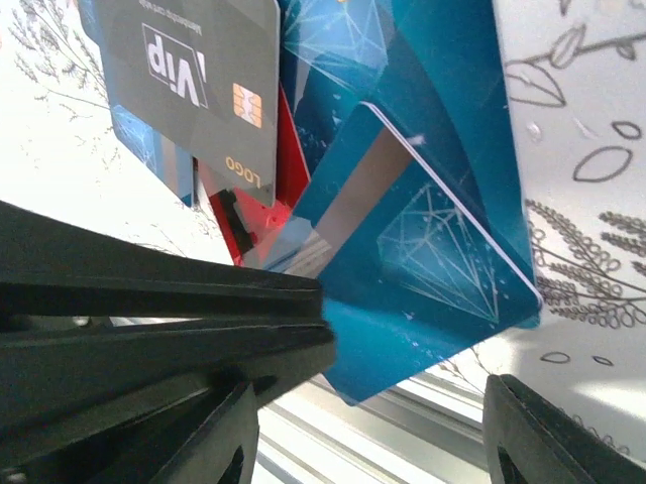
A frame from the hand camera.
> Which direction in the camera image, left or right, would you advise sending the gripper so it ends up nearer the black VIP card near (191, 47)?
left
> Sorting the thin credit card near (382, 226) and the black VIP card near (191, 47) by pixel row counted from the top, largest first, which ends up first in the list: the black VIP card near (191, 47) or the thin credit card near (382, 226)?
the thin credit card
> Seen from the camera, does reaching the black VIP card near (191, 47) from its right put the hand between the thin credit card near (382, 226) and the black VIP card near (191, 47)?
yes
